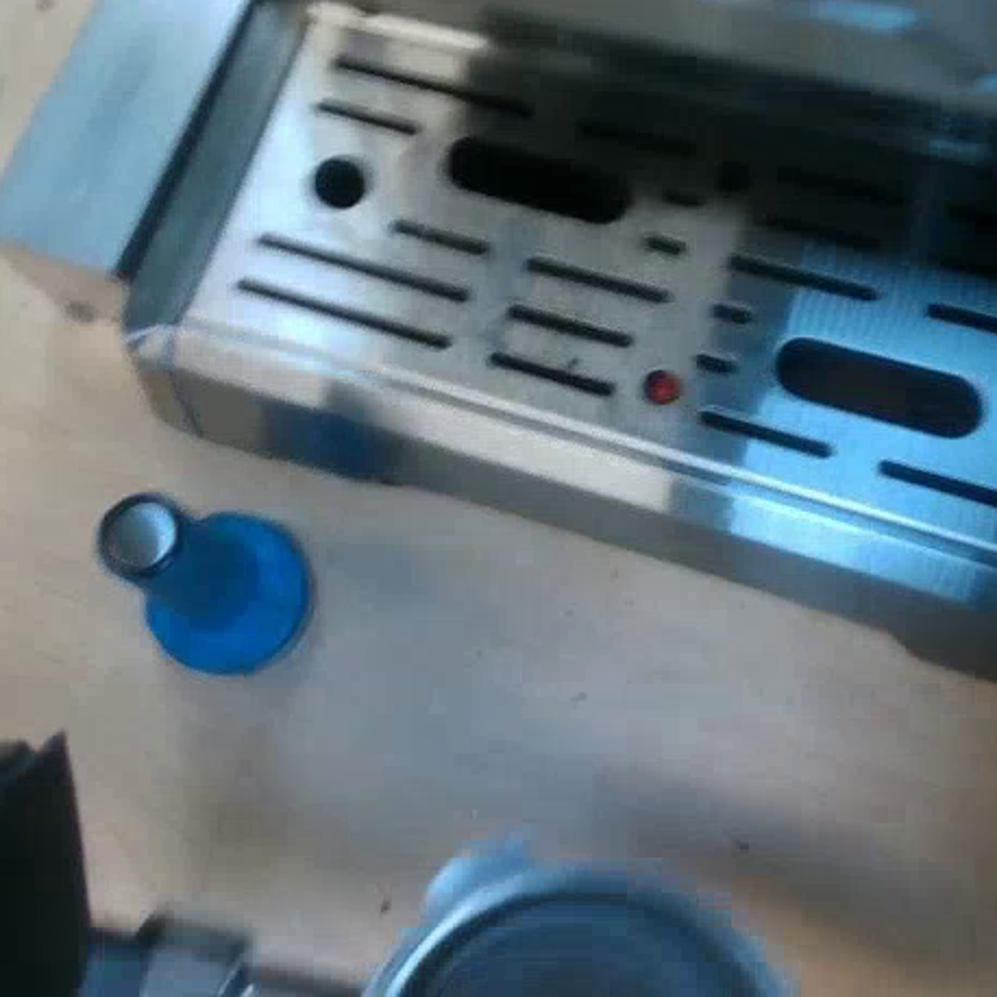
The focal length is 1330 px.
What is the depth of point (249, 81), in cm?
41.2
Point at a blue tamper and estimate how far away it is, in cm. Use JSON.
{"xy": [210, 584], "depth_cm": 37.1}
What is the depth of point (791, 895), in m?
0.368
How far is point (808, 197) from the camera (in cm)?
37.2
